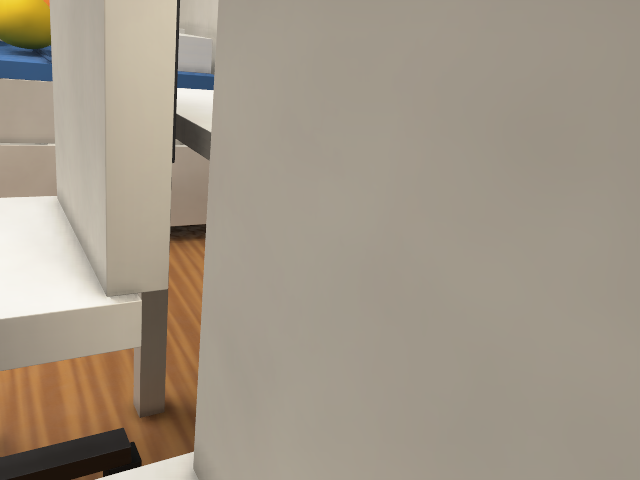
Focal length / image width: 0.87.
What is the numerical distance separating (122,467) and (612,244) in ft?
3.616

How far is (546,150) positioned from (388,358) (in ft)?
0.347

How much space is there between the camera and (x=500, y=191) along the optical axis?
0.171m

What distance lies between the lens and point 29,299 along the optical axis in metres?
0.694

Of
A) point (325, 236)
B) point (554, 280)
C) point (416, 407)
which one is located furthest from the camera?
point (325, 236)

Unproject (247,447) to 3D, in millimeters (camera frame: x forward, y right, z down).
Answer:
(358, -46, 132)

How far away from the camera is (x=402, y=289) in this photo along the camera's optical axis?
214mm

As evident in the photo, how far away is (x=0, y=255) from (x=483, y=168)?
31.78 inches

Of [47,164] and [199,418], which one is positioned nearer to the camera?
[199,418]

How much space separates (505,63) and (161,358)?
1.262 metres

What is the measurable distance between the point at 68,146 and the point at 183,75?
1.407 meters

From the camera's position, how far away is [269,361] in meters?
0.320

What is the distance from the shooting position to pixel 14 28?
206.8 cm

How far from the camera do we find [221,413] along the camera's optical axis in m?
0.393

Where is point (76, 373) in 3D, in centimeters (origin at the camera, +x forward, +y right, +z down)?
(147.0, -63.6, 34.9)

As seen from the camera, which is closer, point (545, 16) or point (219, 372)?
point (545, 16)

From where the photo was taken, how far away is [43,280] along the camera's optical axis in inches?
29.36

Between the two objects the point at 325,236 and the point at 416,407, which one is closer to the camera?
the point at 416,407

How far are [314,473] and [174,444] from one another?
42.90 inches

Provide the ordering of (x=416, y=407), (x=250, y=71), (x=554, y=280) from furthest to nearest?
1. (x=250, y=71)
2. (x=416, y=407)
3. (x=554, y=280)

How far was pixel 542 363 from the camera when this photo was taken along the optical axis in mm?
163

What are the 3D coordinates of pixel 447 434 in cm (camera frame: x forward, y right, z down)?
(19.9, 4.5, 6.9)

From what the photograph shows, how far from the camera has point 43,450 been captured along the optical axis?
39.93 inches
